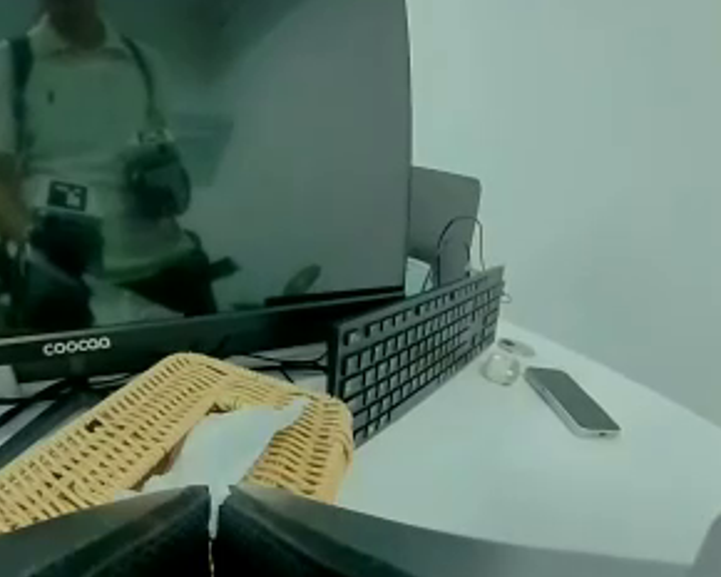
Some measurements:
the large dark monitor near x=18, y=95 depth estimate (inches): 5.3
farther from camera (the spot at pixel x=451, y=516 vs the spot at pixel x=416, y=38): spot at pixel x=416, y=38
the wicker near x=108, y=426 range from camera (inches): 5.8
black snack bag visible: NO
